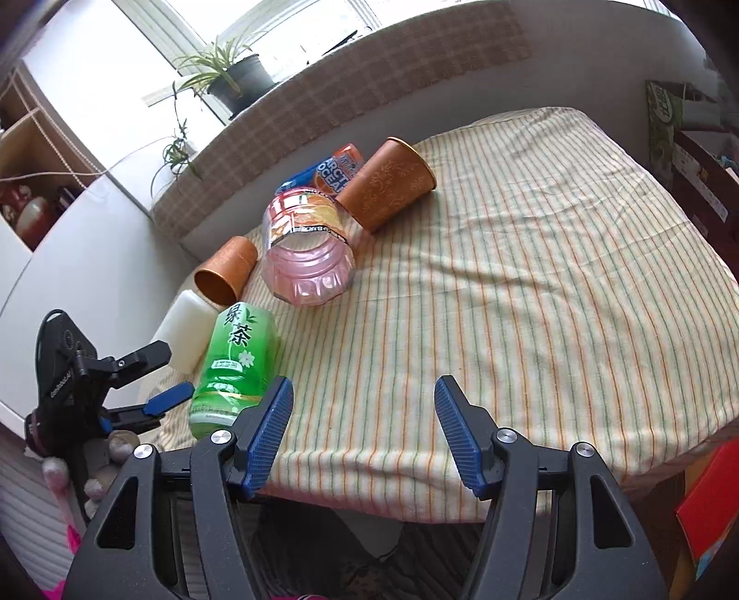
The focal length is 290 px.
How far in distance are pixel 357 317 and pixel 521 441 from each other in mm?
171

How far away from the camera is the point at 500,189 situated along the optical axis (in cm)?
21.9

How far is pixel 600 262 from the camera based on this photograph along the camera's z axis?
13.6 centimetres

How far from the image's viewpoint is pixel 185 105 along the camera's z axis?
0.774 metres

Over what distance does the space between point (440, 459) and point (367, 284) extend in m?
0.154

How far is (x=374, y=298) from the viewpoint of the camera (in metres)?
0.228

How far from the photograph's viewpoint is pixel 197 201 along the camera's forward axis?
552mm

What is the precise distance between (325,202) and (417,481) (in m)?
0.232

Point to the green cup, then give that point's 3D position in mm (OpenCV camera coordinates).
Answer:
[236, 356], at (-95, 36, 195)

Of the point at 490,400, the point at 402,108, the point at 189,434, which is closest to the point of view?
the point at 490,400

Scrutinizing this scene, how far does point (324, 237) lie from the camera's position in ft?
0.713

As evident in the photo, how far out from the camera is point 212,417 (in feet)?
0.514

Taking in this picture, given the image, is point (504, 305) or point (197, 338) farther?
point (197, 338)

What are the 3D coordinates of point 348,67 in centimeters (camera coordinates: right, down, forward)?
(-2.6, -38.5, 33.6)

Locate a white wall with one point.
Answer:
[93,240]

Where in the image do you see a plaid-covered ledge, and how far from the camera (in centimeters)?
(370, 83), 35.8 centimeters

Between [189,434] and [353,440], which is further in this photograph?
[189,434]

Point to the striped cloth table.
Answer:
[508, 277]

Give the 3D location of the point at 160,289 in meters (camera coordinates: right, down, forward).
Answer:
(-0.523, -0.046, 0.593)

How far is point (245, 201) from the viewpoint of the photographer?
55.6 centimetres

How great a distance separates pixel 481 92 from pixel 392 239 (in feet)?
1.134
